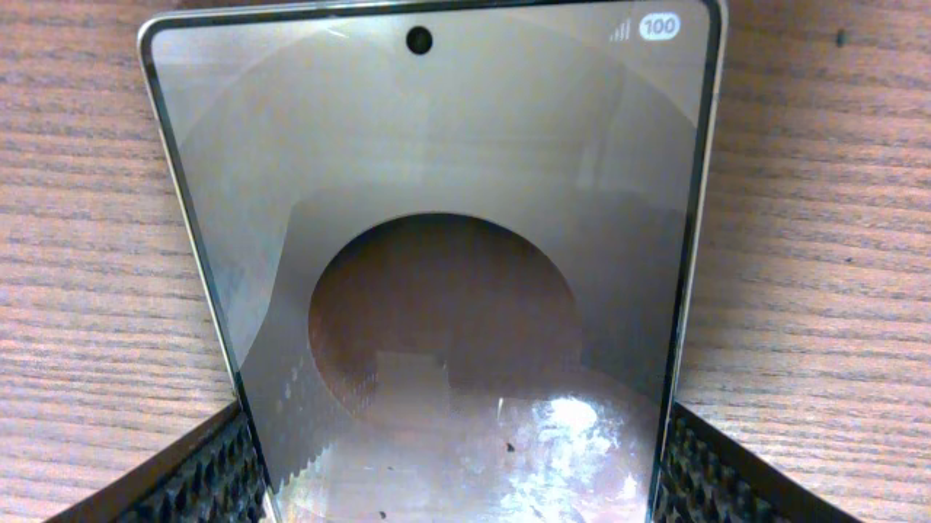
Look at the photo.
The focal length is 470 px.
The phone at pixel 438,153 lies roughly 56 mm from the fingertips.
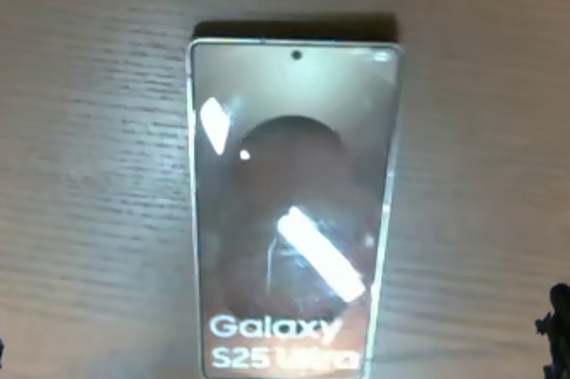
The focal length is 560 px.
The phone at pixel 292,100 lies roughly 118 mm from the fingertips.
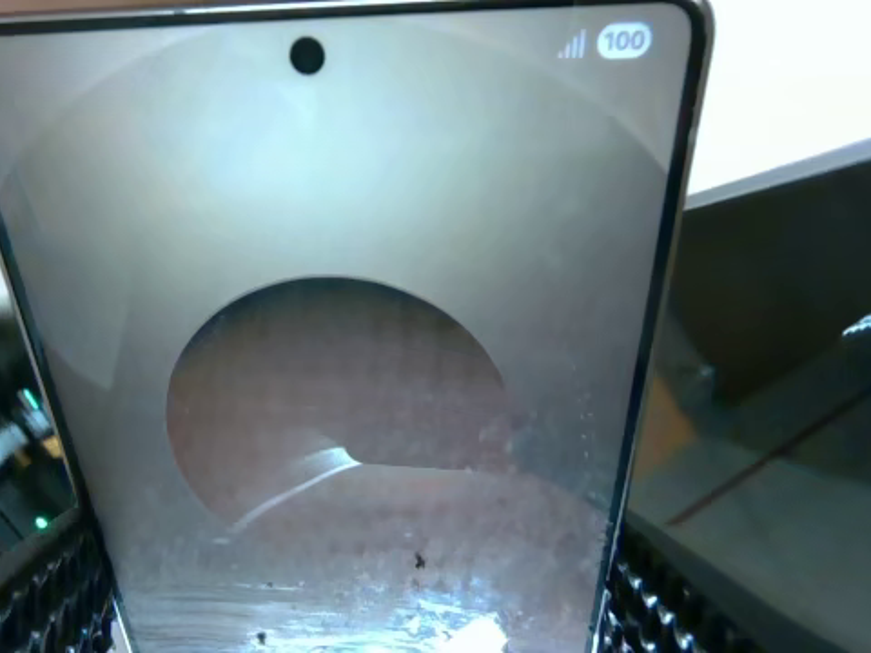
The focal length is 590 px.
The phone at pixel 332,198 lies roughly 56 mm from the fingertips.
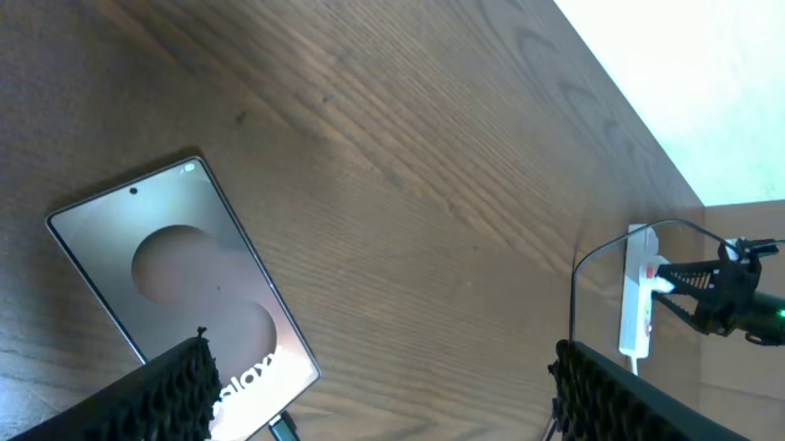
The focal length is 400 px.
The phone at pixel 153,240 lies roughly 172 mm from the fingertips.
